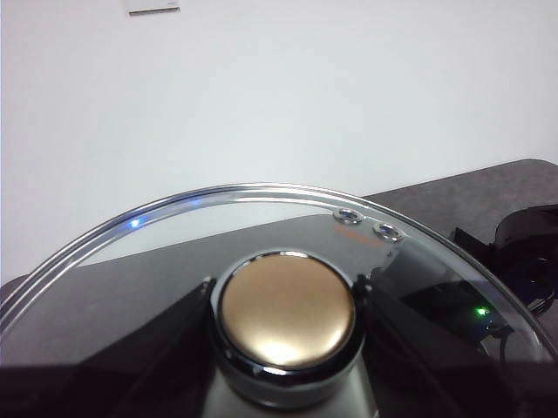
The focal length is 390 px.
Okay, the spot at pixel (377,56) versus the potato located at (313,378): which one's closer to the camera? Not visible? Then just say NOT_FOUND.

NOT_FOUND

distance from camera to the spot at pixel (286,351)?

9.4 cm

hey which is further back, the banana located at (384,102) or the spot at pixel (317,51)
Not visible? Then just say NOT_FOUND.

NOT_FOUND

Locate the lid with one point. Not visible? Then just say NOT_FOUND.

(132,226)

